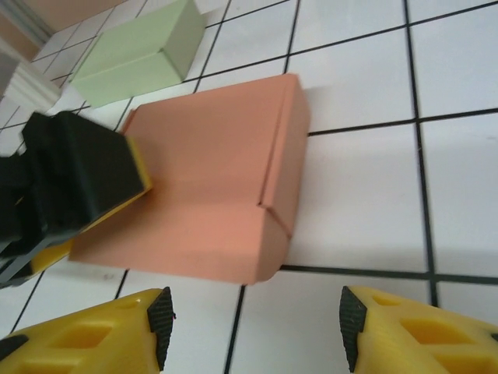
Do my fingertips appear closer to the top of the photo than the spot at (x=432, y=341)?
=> Yes.
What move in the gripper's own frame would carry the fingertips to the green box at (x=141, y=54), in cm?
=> The move that takes the tool tip to the green box at (x=141, y=54), in its own frame, is 11.8 cm left, 5.6 cm up and 28.7 cm forward.
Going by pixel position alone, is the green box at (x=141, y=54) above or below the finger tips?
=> In the camera image, the green box at (x=141, y=54) is above the finger tips.
